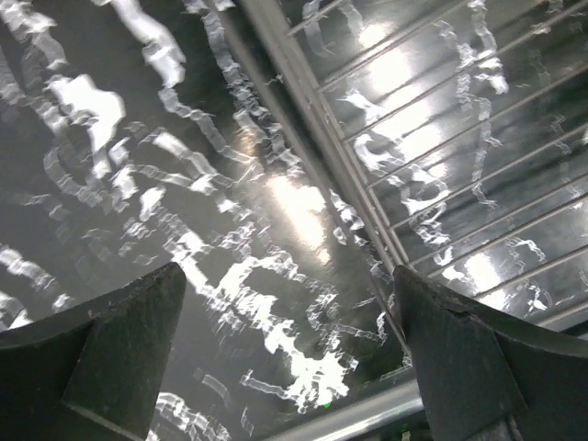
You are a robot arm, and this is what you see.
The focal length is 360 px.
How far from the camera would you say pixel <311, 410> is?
Approximately 324 mm.

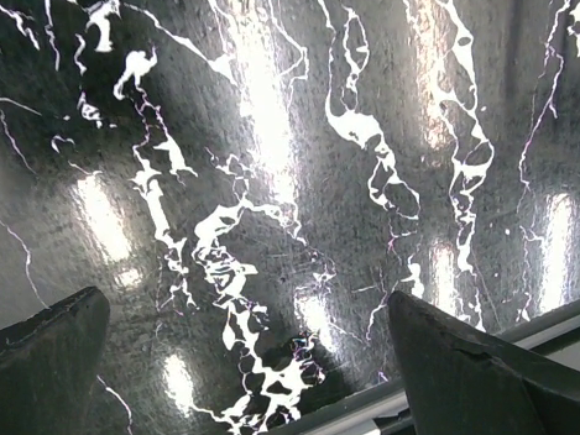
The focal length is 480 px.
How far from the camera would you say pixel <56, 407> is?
Approximately 103 mm.

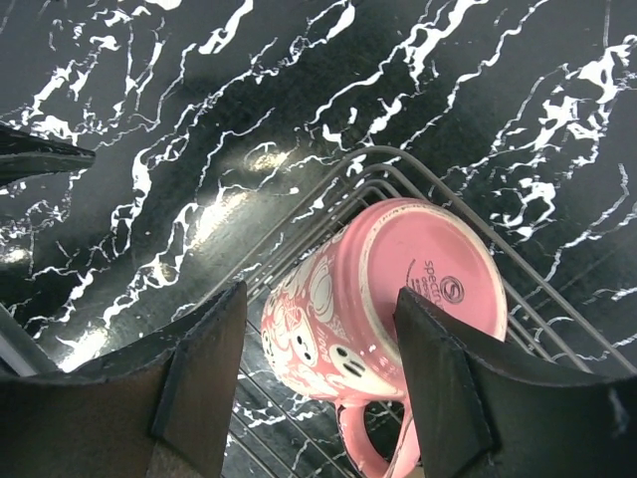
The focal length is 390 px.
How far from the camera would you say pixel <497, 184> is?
Approximately 272 mm.

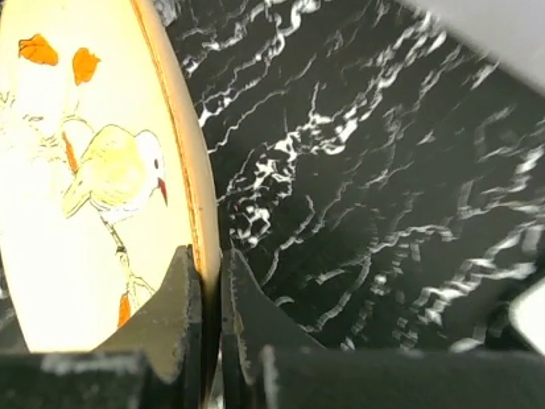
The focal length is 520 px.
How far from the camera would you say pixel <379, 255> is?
Approximately 527 mm.

